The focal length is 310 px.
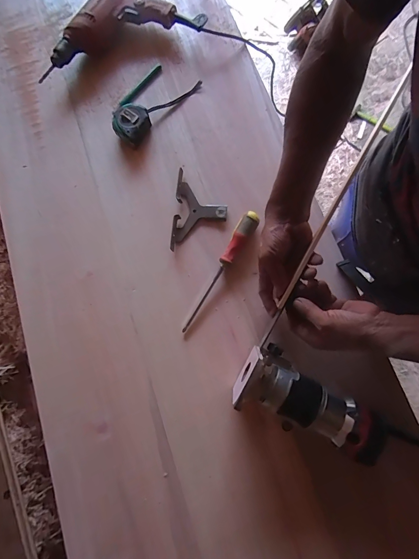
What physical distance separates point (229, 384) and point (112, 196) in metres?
0.403

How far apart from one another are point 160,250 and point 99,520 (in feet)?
1.411

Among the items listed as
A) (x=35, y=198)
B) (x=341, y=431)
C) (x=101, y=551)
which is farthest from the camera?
(x=35, y=198)

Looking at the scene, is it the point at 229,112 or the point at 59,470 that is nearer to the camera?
the point at 59,470

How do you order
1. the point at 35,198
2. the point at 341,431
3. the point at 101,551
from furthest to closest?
the point at 35,198
the point at 101,551
the point at 341,431

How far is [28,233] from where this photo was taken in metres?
0.571

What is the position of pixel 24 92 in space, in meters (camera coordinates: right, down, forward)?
(-0.385, -0.390, 0.657)

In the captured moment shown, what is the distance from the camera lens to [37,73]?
2.149 feet

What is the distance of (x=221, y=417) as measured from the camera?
0.525 m

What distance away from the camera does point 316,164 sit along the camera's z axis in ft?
1.445

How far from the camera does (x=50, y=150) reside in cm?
61.3

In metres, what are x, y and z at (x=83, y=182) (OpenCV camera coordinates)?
(-0.241, -0.187, 0.606)

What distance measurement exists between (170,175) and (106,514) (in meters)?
0.569

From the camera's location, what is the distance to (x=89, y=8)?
617mm

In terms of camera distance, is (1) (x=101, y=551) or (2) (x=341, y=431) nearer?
(2) (x=341, y=431)

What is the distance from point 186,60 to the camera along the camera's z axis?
2.127ft

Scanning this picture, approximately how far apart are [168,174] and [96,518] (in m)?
0.577

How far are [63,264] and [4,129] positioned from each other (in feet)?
1.035

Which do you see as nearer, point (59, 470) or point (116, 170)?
point (59, 470)

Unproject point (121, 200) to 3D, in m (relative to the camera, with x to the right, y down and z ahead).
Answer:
(-0.165, -0.149, 0.596)

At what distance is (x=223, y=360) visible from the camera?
0.533 metres

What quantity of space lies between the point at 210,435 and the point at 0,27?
0.937 m

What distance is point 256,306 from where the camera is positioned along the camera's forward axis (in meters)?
0.543
